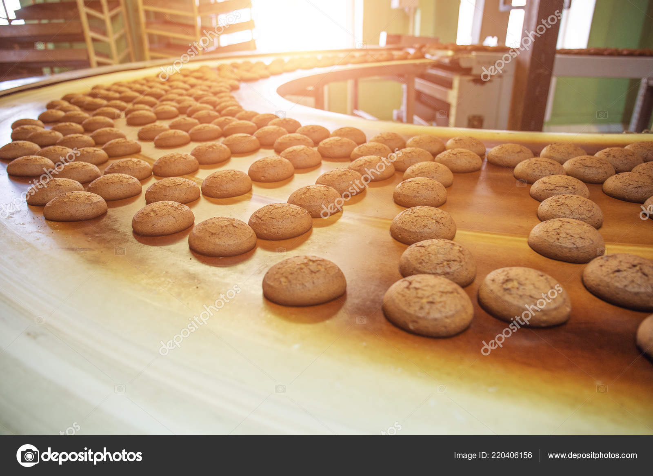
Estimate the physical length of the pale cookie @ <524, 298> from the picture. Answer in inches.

2.6 in

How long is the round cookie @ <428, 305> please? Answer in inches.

2.5 in

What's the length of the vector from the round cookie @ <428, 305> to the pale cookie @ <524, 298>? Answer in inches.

2.7 in

